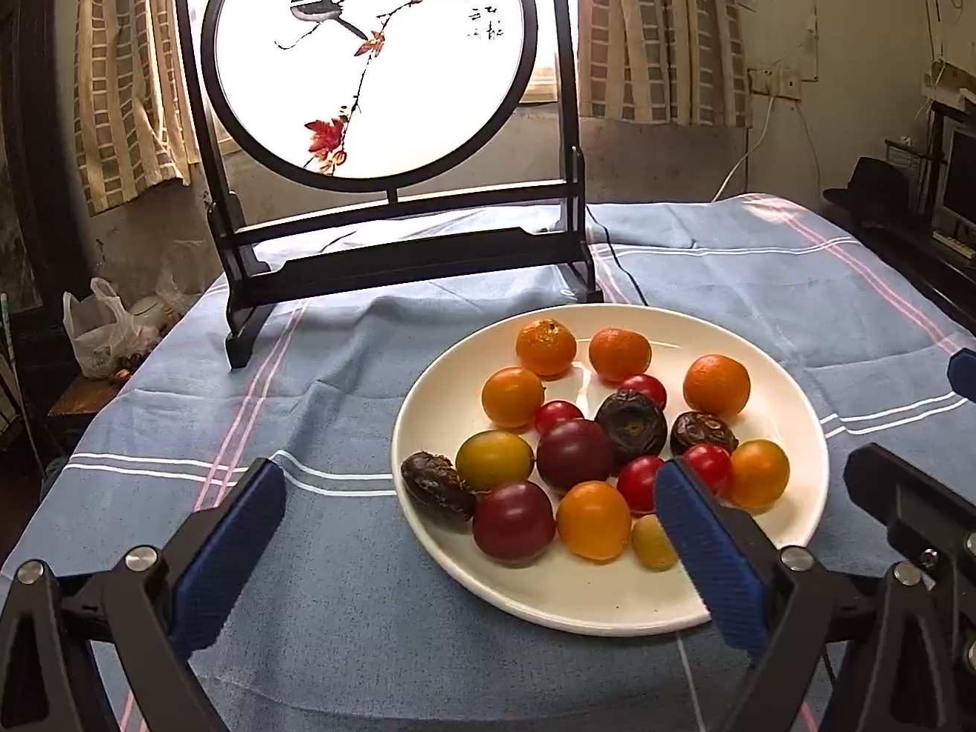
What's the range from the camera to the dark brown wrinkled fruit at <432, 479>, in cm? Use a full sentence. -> Looking through the camera, the dark brown wrinkled fruit at <432, 479> is about 20.6 cm away.
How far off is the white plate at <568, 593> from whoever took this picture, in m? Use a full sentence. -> The z-distance from the camera to the white plate at <568, 593> is 0.181 m.
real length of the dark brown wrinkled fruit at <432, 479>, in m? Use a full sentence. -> The true length of the dark brown wrinkled fruit at <432, 479>, not its pixel size, is 0.038 m.
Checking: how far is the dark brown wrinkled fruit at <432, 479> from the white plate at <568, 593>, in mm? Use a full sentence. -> As the crow flies, the dark brown wrinkled fruit at <432, 479> to the white plate at <568, 593> is 84 mm.
